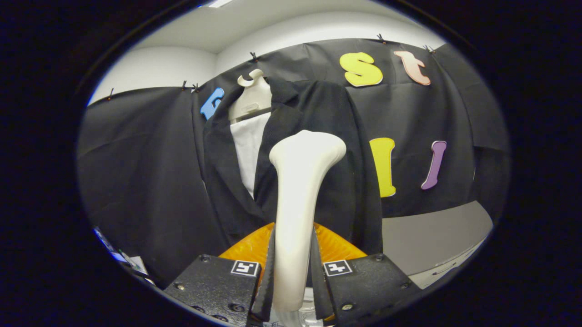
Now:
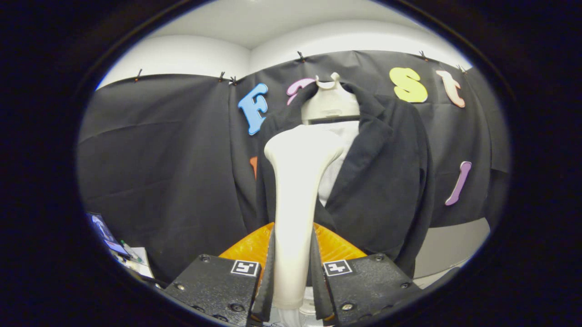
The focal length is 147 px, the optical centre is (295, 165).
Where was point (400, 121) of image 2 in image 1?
[316, 104]
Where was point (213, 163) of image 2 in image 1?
[183, 169]
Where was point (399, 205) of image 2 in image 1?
[328, 193]
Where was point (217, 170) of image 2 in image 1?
[187, 175]
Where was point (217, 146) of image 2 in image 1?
[184, 152]
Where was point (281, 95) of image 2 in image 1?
hidden
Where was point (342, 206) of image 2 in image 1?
[267, 197]
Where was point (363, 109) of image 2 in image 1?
[273, 98]
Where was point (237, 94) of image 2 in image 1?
[199, 100]
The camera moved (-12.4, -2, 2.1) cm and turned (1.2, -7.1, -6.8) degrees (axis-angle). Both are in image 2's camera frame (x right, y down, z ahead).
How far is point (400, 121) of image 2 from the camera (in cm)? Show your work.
Same point in image 1: (316, 104)
Lens distortion: too large to triangulate
Depth by eye ≈ 22.5 cm
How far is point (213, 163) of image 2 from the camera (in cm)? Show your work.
Same point in image 1: (183, 169)
Lens distortion: too large to triangulate
Depth by eye ≈ 80.6 cm
